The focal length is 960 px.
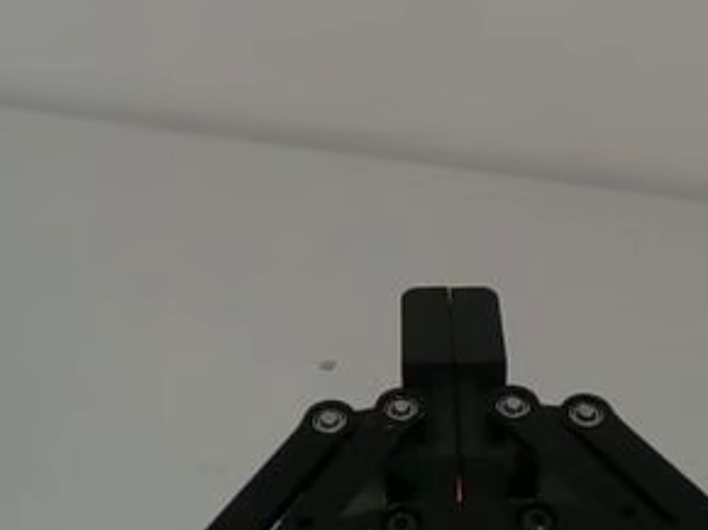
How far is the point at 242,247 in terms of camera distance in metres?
0.44

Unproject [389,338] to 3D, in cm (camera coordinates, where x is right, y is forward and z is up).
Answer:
(1.4, 38.6, -2.9)

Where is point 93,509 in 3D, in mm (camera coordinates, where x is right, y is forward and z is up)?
(-82, 317, -77)

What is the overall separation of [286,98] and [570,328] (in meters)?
0.21

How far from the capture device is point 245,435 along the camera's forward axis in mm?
342

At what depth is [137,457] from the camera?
0.33 meters

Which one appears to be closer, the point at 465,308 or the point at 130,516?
the point at 465,308

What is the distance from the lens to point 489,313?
167 mm

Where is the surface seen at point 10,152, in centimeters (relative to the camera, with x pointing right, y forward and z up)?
(-17.8, 50.7, 5.9)

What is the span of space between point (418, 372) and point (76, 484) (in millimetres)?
199

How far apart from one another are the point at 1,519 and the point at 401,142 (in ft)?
0.92

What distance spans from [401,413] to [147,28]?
1.346ft

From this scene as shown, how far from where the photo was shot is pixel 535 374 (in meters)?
0.37

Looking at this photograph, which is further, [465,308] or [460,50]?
[460,50]

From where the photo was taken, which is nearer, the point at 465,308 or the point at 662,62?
the point at 465,308

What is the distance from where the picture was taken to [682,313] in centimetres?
39.7

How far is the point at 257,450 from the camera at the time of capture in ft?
1.10

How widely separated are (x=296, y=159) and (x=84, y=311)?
0.15m

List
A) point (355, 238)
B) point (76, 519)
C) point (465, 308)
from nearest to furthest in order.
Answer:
point (465, 308)
point (76, 519)
point (355, 238)

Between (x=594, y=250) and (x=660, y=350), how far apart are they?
6.9 cm

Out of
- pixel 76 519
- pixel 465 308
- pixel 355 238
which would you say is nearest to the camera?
pixel 465 308

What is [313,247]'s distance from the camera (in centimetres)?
43.7

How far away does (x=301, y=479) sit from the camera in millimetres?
142
